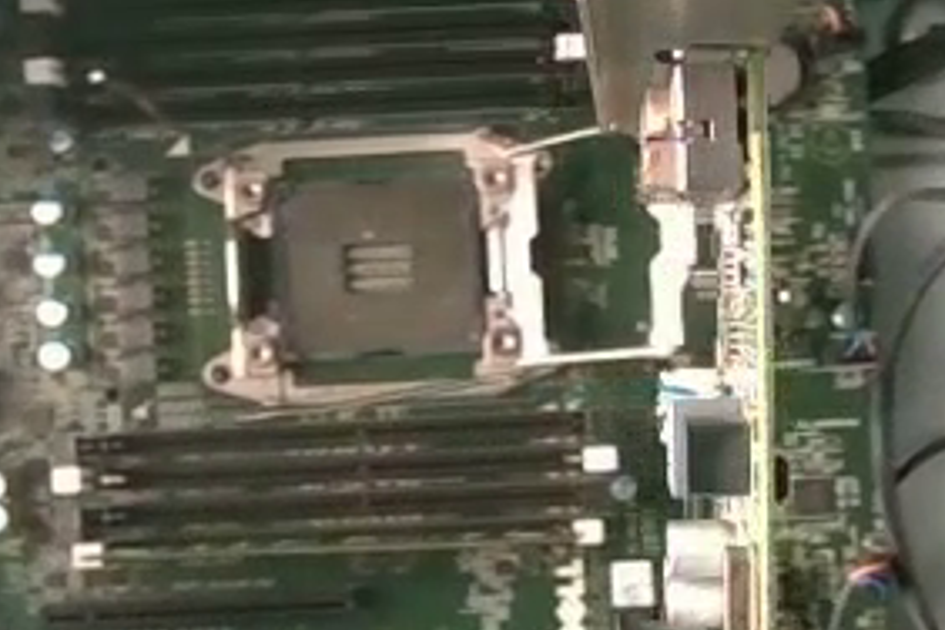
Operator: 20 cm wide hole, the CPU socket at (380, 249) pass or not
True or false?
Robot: true
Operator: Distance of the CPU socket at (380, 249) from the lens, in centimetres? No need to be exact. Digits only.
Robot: 38
